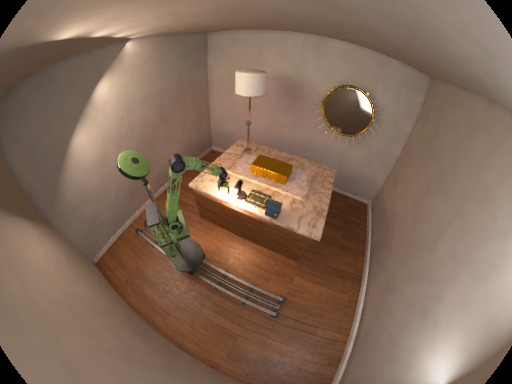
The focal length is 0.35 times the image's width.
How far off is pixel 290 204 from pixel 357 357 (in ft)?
7.329

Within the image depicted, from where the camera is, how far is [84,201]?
5.658 feet

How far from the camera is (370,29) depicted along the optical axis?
793mm

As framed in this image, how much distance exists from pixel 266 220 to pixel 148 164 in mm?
1451

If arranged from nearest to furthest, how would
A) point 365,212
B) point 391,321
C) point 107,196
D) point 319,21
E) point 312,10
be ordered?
1. point 312,10
2. point 319,21
3. point 391,321
4. point 107,196
5. point 365,212

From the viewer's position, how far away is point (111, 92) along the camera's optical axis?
157.9 cm

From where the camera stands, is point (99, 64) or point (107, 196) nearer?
point (99, 64)

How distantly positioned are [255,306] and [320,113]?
3139mm

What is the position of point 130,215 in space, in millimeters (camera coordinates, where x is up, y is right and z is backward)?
(-422, -2256, -2675)

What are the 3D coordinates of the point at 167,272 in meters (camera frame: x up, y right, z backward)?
(-1.162, -1.278, -2.205)

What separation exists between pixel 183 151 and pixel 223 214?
1.893m

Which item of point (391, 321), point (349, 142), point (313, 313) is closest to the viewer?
point (391, 321)

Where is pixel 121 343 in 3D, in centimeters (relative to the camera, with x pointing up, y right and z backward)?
(-108.9, -96.7, -69.5)

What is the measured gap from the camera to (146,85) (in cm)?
204.5

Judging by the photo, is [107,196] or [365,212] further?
[365,212]

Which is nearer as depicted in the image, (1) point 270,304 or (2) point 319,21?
(2) point 319,21

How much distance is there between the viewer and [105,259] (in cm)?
212.9

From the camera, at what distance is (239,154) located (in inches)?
119.49

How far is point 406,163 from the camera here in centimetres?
215.6

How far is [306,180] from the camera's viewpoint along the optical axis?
8.590ft

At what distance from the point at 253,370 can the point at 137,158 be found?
8.489 ft

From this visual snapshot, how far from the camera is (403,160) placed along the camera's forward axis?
7.496 feet

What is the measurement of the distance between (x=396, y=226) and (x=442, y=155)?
1192mm
